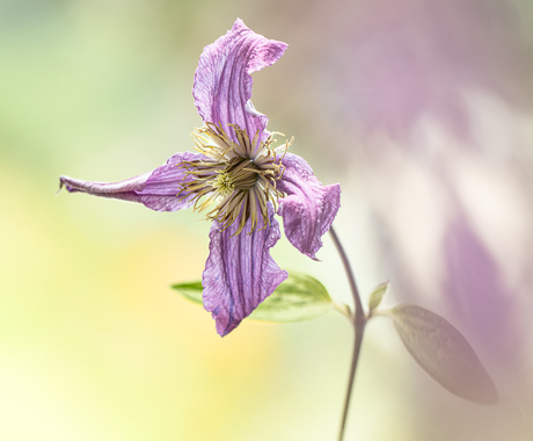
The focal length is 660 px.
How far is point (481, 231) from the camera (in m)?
0.181
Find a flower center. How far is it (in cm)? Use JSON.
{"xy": [234, 176], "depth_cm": 15.0}
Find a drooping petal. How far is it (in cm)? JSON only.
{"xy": [144, 186], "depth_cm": 14.9}
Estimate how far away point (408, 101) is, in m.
0.204
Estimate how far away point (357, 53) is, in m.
0.221
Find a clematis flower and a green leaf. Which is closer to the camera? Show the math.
Clematis flower: pixel (234, 181), depth ≈ 15.1 cm
Green leaf: pixel (280, 301), depth ≈ 17.3 cm
Compare the depths: 15.1 < 17.3
Closer to the camera: clematis flower
